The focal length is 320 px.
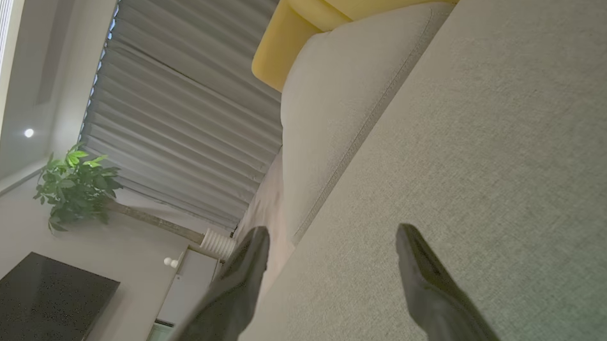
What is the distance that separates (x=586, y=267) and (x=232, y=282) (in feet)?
0.457

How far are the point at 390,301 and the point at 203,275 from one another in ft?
10.009

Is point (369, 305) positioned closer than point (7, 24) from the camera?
Yes

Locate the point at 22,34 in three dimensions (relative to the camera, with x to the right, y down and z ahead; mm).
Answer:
(-2402, -1160, 2916)

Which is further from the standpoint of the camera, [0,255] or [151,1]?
[151,1]

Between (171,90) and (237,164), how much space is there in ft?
3.537

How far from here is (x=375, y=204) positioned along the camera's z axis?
28.5 centimetres

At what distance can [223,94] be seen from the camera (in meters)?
3.764

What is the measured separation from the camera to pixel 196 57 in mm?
3627

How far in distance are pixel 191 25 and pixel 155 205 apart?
210.9 cm

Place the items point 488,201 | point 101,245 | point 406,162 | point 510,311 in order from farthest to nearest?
point 101,245 → point 406,162 → point 488,201 → point 510,311

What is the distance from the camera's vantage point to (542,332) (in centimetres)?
11.7

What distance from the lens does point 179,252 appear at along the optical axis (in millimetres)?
3480

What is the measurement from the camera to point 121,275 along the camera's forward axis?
2896 millimetres

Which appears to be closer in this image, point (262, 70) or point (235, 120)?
point (262, 70)

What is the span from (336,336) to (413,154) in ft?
0.544

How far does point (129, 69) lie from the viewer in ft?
11.965

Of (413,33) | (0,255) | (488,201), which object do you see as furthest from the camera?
(0,255)

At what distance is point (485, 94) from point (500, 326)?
0.162m

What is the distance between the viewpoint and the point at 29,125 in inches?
132.85

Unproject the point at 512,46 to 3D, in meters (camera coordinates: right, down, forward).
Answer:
(0.150, -0.090, 0.224)

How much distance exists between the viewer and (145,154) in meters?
3.973

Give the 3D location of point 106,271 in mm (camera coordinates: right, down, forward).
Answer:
(-1776, 910, 2848)
